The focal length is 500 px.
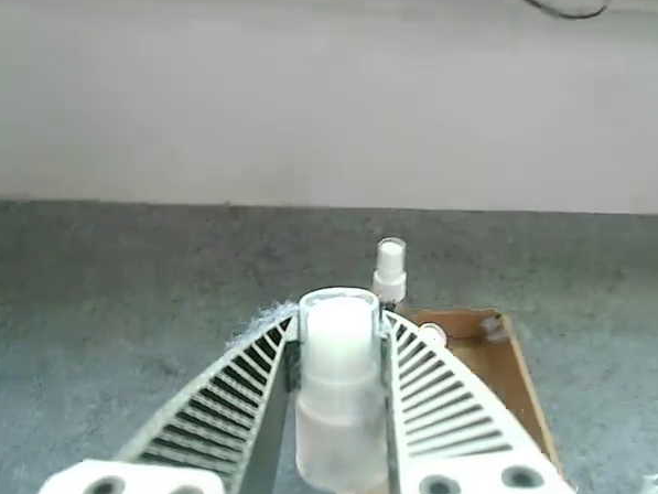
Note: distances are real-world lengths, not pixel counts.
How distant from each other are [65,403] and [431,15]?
418 millimetres

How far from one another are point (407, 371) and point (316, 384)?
0.084ft

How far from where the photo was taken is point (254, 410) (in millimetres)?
98

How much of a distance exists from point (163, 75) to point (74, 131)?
10.9 cm

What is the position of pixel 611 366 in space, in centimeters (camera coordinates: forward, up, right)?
(45.6, -10.9, 25.8)

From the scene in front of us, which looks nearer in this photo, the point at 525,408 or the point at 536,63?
the point at 525,408

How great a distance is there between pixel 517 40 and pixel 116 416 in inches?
17.36

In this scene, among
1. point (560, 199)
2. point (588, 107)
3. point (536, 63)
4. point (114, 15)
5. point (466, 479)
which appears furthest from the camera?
point (560, 199)

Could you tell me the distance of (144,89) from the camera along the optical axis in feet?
1.416

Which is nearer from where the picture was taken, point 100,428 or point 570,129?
point 100,428

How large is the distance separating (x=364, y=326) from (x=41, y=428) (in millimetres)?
363

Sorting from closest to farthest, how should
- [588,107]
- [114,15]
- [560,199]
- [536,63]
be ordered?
[114,15] → [536,63] → [588,107] → [560,199]

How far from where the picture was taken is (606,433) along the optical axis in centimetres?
41.3

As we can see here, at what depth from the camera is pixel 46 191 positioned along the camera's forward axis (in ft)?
1.681

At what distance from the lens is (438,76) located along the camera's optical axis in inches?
17.10

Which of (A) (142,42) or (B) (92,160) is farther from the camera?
(B) (92,160)

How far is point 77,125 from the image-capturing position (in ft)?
1.493

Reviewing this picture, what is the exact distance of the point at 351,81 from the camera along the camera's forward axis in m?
0.435

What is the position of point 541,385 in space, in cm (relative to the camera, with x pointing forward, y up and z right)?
(43.7, -12.1, 18.7)

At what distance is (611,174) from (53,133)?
0.561 metres

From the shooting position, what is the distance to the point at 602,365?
455 millimetres

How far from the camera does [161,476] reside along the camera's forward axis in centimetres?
7.5

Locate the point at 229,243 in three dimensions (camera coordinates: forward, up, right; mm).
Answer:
(509, 4, -102)
